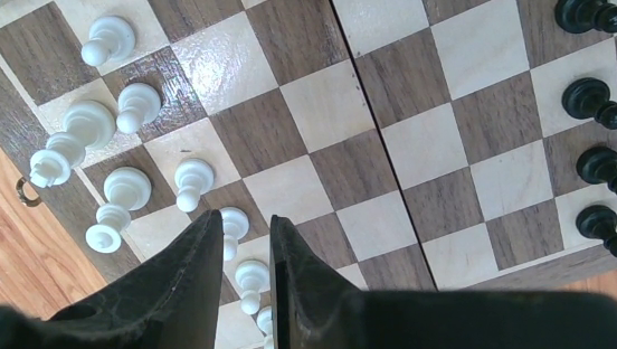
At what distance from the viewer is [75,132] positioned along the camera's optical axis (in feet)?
0.539

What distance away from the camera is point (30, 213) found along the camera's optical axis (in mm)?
229

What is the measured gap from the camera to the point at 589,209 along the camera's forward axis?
21.6 cm

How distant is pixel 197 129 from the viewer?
0.186 meters

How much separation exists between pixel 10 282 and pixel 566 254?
11.15 inches

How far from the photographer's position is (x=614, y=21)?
6.06 inches

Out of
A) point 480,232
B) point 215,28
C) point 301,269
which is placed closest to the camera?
point 301,269

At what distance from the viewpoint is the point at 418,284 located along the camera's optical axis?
23.4cm

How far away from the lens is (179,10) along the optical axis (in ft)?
0.535

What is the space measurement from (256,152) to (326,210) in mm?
41

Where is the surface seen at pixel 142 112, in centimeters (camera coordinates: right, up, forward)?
(-5.9, 2.2, 16.6)

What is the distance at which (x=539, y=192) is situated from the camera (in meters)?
0.212

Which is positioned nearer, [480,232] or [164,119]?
[164,119]

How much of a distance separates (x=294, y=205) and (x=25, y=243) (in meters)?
0.147

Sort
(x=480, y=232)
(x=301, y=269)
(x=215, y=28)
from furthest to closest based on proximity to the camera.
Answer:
(x=480, y=232) > (x=215, y=28) > (x=301, y=269)

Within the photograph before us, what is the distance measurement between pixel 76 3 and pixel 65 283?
16.1 centimetres

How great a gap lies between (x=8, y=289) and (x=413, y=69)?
241mm

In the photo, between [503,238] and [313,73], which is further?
[503,238]

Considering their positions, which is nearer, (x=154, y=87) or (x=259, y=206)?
(x=154, y=87)

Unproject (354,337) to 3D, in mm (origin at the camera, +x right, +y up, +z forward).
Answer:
(3, -12, 35)

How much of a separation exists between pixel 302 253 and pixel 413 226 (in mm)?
121

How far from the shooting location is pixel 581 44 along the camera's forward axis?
18.0cm

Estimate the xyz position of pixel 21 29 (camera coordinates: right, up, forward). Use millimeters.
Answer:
(-103, 52, 162)
